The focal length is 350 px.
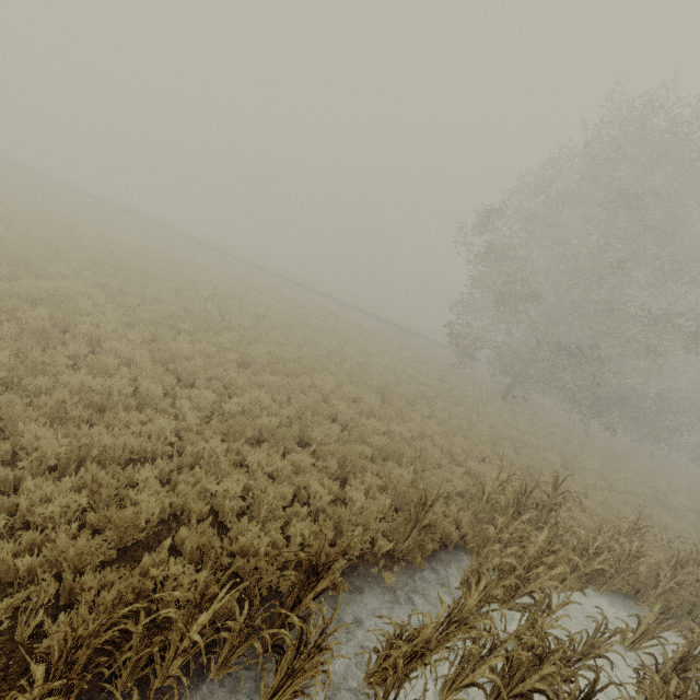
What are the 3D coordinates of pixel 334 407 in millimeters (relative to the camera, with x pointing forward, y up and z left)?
(10695, -1755, 485)

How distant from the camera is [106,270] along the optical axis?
46.5 feet

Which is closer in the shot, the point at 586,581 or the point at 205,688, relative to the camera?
the point at 205,688

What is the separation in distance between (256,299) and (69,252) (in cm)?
855

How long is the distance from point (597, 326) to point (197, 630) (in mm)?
21492

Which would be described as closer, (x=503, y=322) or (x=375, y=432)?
(x=375, y=432)

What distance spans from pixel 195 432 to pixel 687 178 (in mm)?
21300

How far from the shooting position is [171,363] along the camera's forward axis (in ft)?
30.4

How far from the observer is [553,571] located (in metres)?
5.84

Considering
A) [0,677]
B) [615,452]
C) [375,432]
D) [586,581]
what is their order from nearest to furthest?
[0,677] → [586,581] → [375,432] → [615,452]

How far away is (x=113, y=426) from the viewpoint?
6148 millimetres

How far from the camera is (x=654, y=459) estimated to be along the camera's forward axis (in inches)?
1037

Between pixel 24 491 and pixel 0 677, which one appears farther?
pixel 24 491

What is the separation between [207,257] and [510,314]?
23.0 metres

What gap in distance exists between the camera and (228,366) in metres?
10.3

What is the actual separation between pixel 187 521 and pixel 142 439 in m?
1.62

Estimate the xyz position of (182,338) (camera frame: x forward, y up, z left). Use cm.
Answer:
(1073, 35, 515)

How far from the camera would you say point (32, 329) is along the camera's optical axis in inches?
311

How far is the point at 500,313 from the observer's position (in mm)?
21109

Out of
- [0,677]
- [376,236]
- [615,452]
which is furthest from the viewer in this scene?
[376,236]

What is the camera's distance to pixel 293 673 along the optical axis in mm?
3398

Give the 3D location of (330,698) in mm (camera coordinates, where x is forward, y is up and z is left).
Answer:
(4023, -4005, 220)
